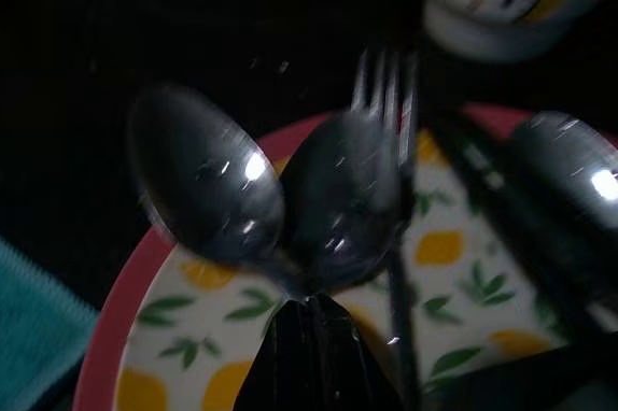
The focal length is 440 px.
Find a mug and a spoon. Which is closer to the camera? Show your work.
Mug: at (494, 31), depth ≈ 20.4 cm
Spoon: at (210, 185), depth ≈ 12.6 cm
Depths: 12.6 < 20.4
Closer: spoon
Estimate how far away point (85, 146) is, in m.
0.188
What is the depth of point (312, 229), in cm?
12.4
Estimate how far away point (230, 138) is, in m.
0.130
